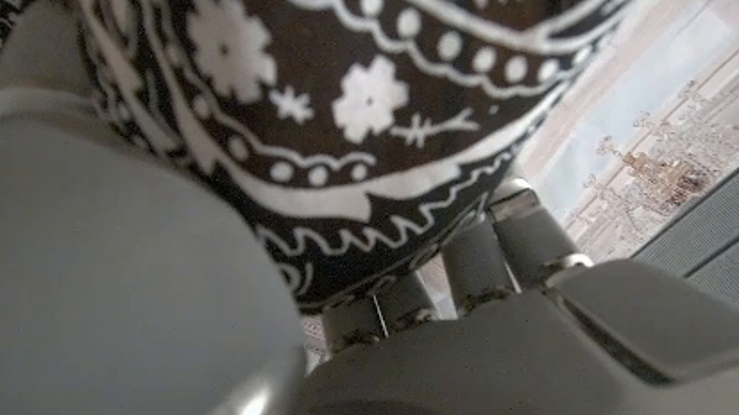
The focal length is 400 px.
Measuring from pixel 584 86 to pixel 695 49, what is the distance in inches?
5.07

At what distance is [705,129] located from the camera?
567 millimetres

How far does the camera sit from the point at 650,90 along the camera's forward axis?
527 millimetres

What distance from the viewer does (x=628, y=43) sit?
48.2 cm

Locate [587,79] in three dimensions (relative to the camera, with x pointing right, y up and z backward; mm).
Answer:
(274, 147, -509)

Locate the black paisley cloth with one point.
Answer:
[322, 70]

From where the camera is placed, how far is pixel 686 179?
61.7cm

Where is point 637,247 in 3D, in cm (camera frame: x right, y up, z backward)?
(45.6, -6.4, -67.9)

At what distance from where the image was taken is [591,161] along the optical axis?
1.923ft

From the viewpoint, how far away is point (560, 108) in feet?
1.74

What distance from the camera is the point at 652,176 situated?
1.992 feet

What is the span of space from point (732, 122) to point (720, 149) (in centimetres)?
4.1

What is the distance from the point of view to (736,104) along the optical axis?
0.54 m
